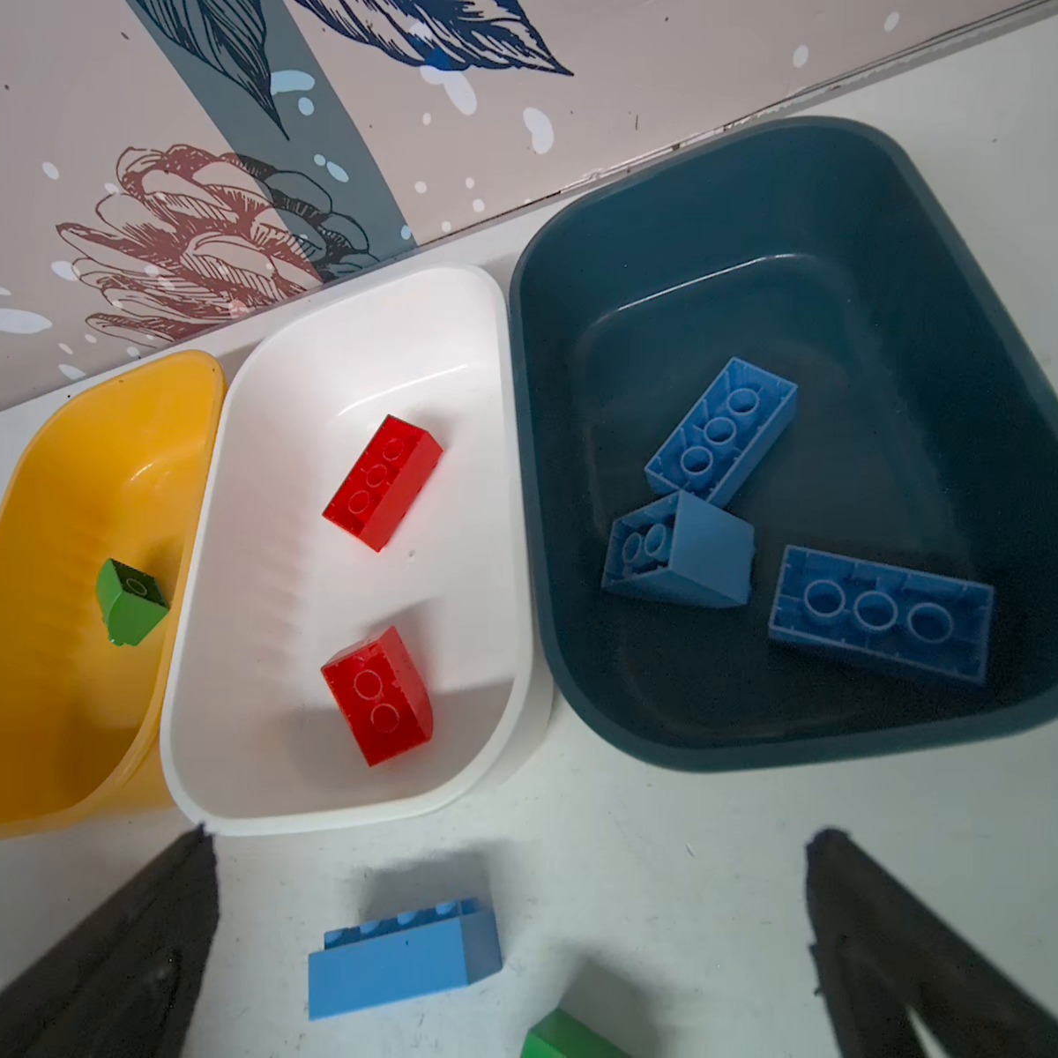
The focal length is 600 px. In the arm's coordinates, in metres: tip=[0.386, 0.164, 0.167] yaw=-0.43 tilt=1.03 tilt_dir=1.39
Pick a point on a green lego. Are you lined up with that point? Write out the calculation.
Green lego: pixel (130, 592)
Going straight down, the gripper lands at: (666, 869)
Offset right in the picture ~ -0.278 m
Offset up in the picture ~ 0.131 m
Picture right, in the arm's axes = (cos(yaw), sin(yaw)) = (cos(-0.43), sin(-0.43)) = (0.909, -0.417)
Picture up, in the arm's axes = (-sin(yaw), cos(yaw)) = (0.417, 0.909)
Move = offset right * picture right + offset up * picture up = -0.278 * (0.909, -0.417) + 0.131 * (0.417, 0.909) = (-0.198, 0.235) m
Goal = tip + move = (0.386, 0.164) + (-0.198, 0.235) = (0.188, 0.399) m
Length of the move = sqrt((-0.198)**2 + 0.235**2) = 0.307 m
Lined up (within 0.02 m)? 0.307 >= 0.02, so no
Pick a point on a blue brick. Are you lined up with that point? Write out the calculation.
Blue brick: pixel (905, 622)
Going straight down, the gripper lands at: (666, 869)
Offset right in the picture ~ 0.094 m
Offset up in the picture ~ 0.068 m
Picture right, in the arm's axes = (cos(yaw), sin(yaw)) = (cos(-0.43), sin(-0.43)) = (0.909, -0.417)
Picture up, in the arm's axes = (-sin(yaw), cos(yaw)) = (0.417, 0.909)
Move = offset right * picture right + offset up * picture up = 0.094 * (0.909, -0.417) + 0.068 * (0.417, 0.909) = (0.114, 0.023) m
Goal = tip + move = (0.386, 0.164) + (0.114, 0.023) = (0.500, 0.187) m
Length of the move = sqrt(0.114**2 + 0.023**2) = 0.116 m
Lined up (within 0.02 m)? 0.116 >= 0.02, so no
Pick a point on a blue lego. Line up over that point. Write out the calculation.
Blue lego: pixel (423, 953)
Going straight down, the gripper lands at: (666, 869)
Offset right in the picture ~ -0.080 m
Offset up in the picture ~ -0.024 m
Picture right, in the arm's axes = (cos(yaw), sin(yaw)) = (cos(-0.43), sin(-0.43)) = (0.909, -0.417)
Picture up, in the arm's axes = (-sin(yaw), cos(yaw)) = (0.417, 0.909)
Move = offset right * picture right + offset up * picture up = -0.080 * (0.909, -0.417) + (-0.024) * (0.417, 0.909) = (-0.083, 0.012) m
Goal = tip + move = (0.386, 0.164) + (-0.083, 0.012) = (0.303, 0.176) m
Length of the move = sqrt((-0.083)**2 + 0.012**2) = 0.084 m
Already lined up (within 0.02 m)? 0.084 >= 0.02, so no
